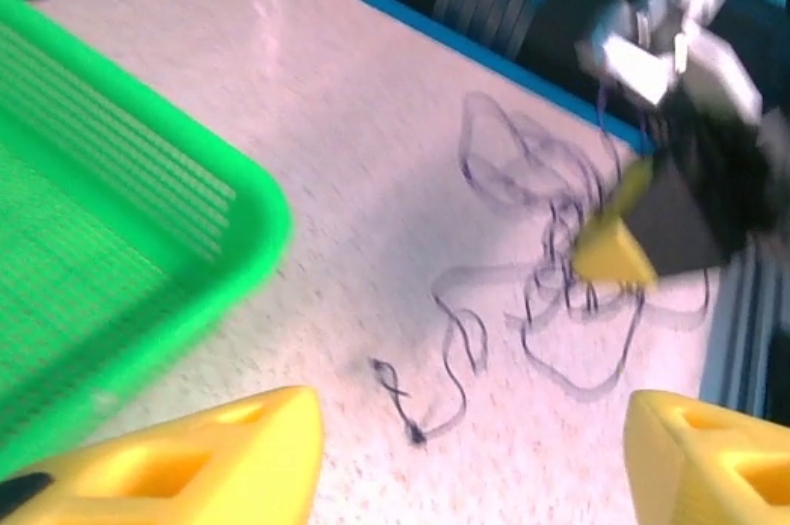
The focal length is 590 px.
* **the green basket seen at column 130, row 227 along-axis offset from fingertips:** 28 cm
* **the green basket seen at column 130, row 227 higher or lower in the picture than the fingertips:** higher
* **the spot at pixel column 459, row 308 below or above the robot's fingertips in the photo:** above
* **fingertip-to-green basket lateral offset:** left by 24 cm
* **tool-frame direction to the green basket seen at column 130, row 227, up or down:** down
